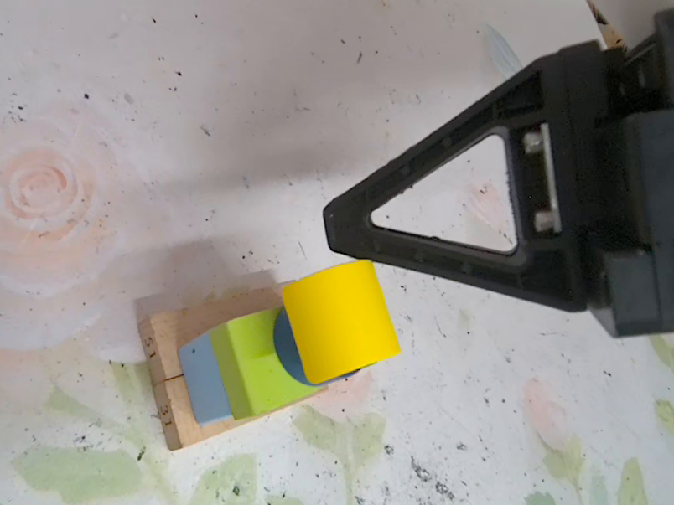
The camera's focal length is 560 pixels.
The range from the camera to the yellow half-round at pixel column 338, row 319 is 17 centimeters.
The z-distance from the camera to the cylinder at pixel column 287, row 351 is 19 centimeters.
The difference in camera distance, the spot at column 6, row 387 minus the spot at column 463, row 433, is -13 centimeters.
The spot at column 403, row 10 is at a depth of 42 centimeters.
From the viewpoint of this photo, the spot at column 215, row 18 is 31 centimeters away.
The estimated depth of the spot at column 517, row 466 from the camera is 33 centimeters.
